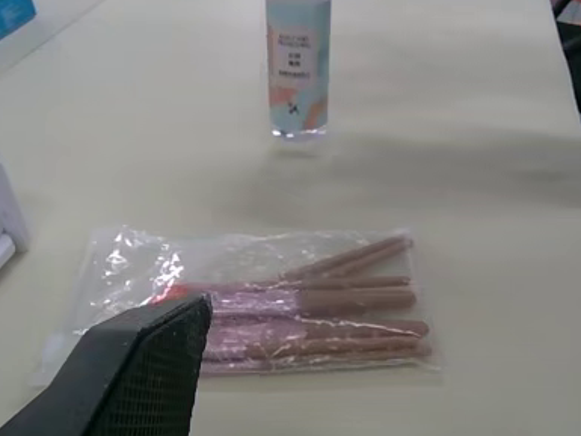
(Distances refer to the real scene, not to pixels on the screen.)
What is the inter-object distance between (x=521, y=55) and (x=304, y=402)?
1.163 ft

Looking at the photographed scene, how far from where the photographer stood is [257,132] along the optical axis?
0.361m

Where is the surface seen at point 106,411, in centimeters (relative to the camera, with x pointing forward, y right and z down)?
(6.5, -2.0, 2.1)

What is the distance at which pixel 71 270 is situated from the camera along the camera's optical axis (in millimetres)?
269

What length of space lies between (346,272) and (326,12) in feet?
0.450

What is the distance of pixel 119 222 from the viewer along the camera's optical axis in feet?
0.970

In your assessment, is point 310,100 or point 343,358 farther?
point 310,100

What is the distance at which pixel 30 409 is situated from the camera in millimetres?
66

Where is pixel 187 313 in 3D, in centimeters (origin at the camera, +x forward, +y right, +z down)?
(9.2, -1.6, 1.5)

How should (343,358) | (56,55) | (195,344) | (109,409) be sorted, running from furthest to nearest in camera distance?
(56,55) > (343,358) > (195,344) > (109,409)

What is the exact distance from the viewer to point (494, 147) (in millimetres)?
341

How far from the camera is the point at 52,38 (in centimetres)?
48.2

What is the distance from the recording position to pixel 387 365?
219 millimetres

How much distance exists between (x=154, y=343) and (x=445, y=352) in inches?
6.59

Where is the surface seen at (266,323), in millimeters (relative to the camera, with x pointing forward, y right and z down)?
(238, -10, 42)

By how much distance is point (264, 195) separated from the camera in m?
0.310

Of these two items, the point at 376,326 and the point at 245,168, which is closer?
the point at 376,326

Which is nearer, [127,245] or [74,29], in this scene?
[127,245]

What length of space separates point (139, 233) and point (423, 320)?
0.459ft

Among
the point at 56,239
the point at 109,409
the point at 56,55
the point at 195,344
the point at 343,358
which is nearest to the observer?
the point at 109,409

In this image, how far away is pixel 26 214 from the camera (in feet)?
0.991

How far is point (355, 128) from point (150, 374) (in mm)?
300

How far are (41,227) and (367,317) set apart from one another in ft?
0.536
